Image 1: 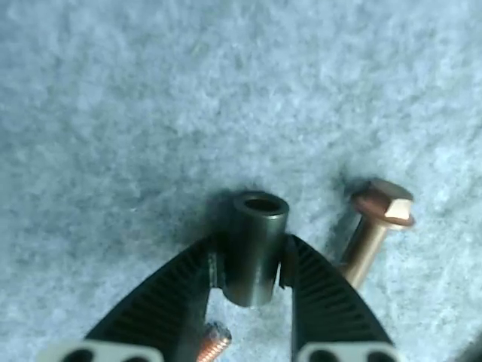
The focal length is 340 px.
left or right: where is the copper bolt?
Right.
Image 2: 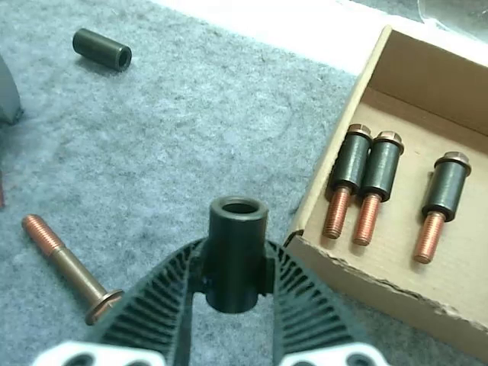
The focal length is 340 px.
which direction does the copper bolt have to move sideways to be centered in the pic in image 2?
Left.
